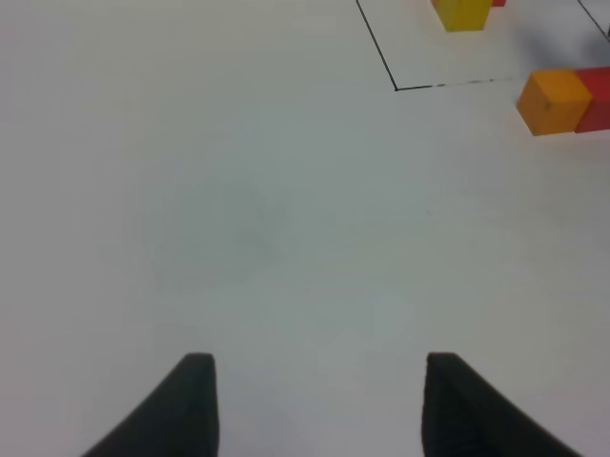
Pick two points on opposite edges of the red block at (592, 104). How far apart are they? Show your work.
True size ≈ 5.4 cm
Edge pixels: (592, 69), (592, 130)
Size in the image = 130 − 69 = 61 px
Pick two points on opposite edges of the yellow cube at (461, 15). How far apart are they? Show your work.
True size ≈ 5.0 cm
Edge pixels: (438, 15), (487, 15)
Size in the image = 487 − 438 = 49 px
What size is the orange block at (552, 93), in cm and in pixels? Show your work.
True size ≈ 5.4 cm
Edge pixels: (551, 70), (556, 132)
Size in the image = √((556 − 551)² + (132 − 70)²) = 62 px
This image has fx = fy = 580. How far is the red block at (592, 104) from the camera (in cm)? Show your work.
Distance from the camera = focal length × true size / size in the image = 580 × 5.4 / 61 = 51.3 cm
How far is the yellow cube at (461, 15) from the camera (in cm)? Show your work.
Distance from the camera = focal length × true size / size in the image = 580 × 5.0 / 49 = 59.2 cm
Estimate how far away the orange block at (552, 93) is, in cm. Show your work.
Distance from the camera = focal length × true size / size in the image = 580 × 5.4 / 62 = 50.5 cm
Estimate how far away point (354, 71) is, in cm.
56.4
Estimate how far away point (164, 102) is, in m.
0.522
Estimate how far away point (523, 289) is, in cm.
42.0
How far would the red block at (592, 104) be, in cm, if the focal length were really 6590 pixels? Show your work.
Distance from the camera = focal length × true size / size in the image = 6590 × 5.4 / 61 = 583.4 cm
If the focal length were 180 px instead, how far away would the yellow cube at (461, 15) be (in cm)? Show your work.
Distance from the camera = focal length × true size / size in the image = 180 × 5.0 / 49 = 18.4 cm
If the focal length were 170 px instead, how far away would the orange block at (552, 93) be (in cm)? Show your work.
Distance from the camera = focal length × true size / size in the image = 170 × 5.4 / 62 = 14.8 cm
